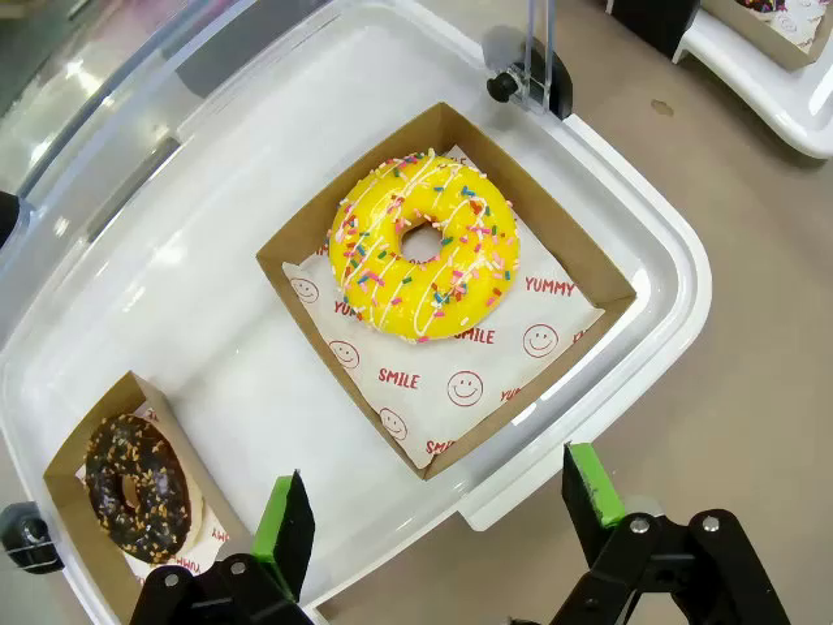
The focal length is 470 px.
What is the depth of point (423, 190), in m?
0.219
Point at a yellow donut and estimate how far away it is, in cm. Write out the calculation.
Location: (437, 298)
Edge pixels: (339, 210), (509, 286)
Apparent span = √((509 − 339)² + (286 − 210)²) = 186 px
Actual span ≈ 9.0 cm
Depth = focal length × actual span ÷ apparent span = 470 × 9.0 ÷ 186 = 22.7 cm
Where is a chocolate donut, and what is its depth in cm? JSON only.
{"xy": [149, 521], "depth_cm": 22.1}
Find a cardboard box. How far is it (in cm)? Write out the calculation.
Location: (440, 129)
Edge pixels: (346, 169), (536, 397)
Apparent span = √((536 − 346)² + (397 − 169)²) = 297 px
Actual span ≈ 14.7 cm
Depth = focal length × actual span ÷ apparent span = 470 × 14.7 ÷ 297 = 23.3 cm
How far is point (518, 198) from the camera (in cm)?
23.4
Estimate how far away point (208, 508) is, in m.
0.241
